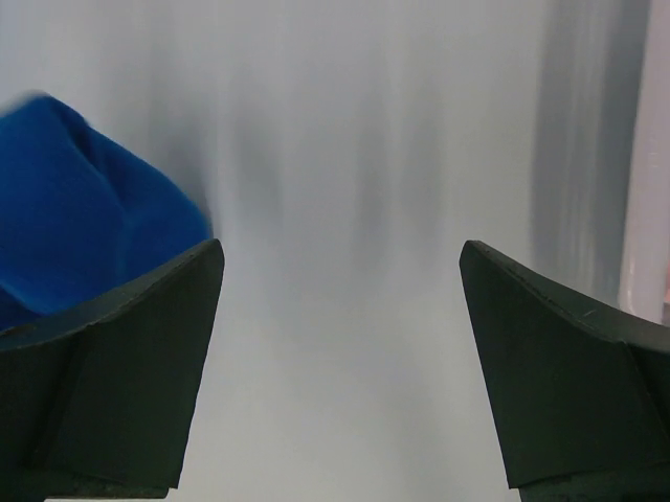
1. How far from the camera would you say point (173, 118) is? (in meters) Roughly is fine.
0.37 meters
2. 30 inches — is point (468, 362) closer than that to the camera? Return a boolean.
True
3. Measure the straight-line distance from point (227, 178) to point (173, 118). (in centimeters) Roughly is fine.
8 centimeters
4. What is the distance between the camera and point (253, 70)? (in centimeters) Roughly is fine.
35 centimeters
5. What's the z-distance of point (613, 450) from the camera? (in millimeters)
71 millimeters
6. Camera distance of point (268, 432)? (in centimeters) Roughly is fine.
35 centimeters
